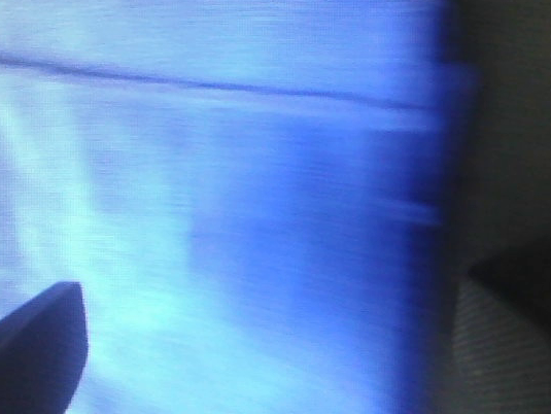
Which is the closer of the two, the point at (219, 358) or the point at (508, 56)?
the point at (508, 56)
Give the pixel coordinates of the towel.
(207, 210)
